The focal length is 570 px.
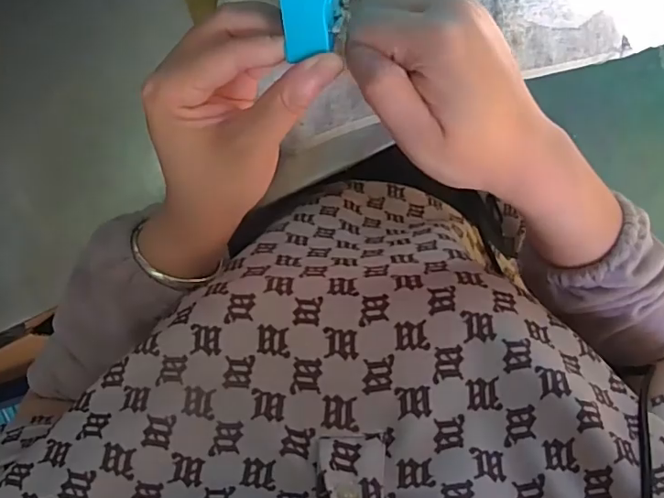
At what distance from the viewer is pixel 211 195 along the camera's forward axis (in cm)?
27.1

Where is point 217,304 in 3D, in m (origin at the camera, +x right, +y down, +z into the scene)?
(-0.056, 0.028, 0.275)

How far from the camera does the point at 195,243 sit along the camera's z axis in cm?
29.2

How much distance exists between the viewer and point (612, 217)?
0.28 m

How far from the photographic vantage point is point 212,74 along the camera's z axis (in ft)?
0.80

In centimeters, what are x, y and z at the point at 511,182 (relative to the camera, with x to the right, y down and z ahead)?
(8.6, -2.9, 25.8)

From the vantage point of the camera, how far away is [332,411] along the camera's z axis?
24.3cm

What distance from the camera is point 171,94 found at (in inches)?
9.69

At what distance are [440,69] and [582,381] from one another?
152 mm

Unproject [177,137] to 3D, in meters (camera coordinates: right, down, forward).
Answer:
(-0.072, -0.052, 0.255)

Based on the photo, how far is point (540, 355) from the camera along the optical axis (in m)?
0.24

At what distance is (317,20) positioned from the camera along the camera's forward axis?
22.9cm

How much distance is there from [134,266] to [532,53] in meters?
0.30

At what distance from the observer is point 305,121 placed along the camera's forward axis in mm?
377
